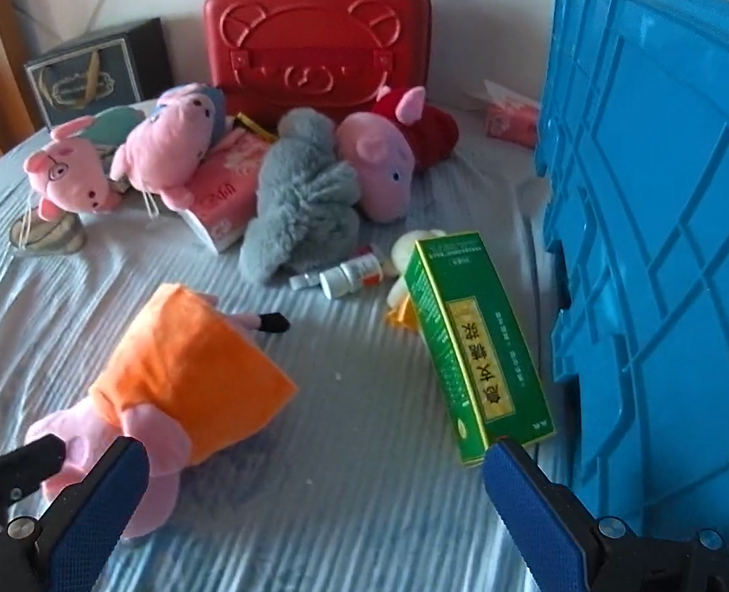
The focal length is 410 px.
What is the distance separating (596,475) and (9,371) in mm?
471

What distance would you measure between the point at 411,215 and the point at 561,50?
0.239 m

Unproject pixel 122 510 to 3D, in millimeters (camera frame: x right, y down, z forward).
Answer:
(-60, 54, 79)

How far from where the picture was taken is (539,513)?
7.8 centimetres

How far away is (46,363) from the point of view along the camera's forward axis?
294 mm

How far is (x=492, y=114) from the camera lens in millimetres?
555

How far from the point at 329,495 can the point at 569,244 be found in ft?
0.765

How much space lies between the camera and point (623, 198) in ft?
0.564

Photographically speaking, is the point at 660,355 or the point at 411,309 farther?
the point at 411,309

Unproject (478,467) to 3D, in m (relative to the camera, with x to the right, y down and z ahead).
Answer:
(0.084, 0.121, 0.266)

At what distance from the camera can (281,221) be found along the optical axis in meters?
0.333

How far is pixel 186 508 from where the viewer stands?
0.233 meters

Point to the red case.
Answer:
(318,35)

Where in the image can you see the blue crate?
(688,233)

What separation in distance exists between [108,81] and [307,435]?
69.0 cm

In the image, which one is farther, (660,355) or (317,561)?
(317,561)

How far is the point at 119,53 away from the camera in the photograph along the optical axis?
508 mm

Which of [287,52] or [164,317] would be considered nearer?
[164,317]

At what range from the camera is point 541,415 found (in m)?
0.236
